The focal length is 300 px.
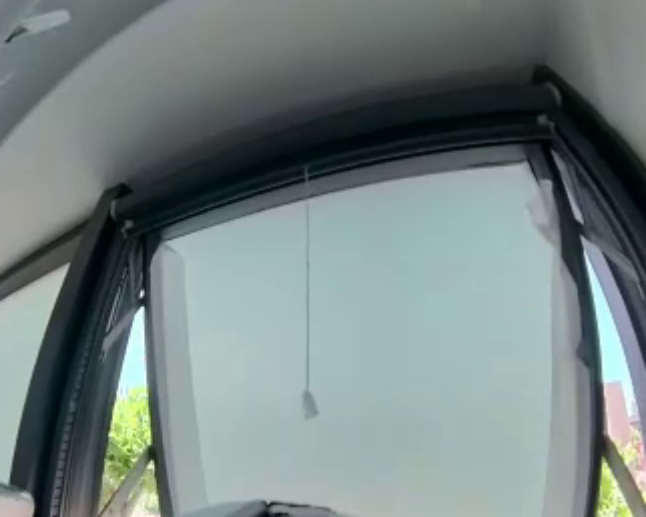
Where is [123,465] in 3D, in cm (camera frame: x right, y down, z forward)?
(-38.2, 38.3, 40.7)

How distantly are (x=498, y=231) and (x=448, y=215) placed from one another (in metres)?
0.09

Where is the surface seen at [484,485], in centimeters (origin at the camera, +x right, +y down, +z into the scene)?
(27.2, 33.0, 36.9)

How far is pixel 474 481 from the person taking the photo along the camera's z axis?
1.229 ft

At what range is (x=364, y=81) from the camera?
53.9cm

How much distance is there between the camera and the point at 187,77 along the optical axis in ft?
1.62

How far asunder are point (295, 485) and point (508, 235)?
0.56 m

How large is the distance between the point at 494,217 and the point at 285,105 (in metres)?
0.41

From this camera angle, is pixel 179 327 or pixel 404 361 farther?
pixel 179 327

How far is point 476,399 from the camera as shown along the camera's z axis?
0.42 m

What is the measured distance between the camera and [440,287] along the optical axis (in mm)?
496

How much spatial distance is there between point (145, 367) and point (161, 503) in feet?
1.00

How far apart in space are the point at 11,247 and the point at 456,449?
1335 millimetres

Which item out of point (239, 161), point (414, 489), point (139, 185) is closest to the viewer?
point (414, 489)

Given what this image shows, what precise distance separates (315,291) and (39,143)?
0.68m

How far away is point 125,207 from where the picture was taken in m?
0.57

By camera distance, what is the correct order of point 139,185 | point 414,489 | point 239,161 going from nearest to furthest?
point 414,489 → point 239,161 → point 139,185

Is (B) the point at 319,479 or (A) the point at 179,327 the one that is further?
(A) the point at 179,327

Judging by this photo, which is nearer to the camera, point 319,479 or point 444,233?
point 319,479

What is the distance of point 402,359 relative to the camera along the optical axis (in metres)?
0.47

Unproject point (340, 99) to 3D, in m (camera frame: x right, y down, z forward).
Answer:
(0.037, -0.292, 0.565)

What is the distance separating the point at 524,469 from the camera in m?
0.36

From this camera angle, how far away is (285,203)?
61.0 cm
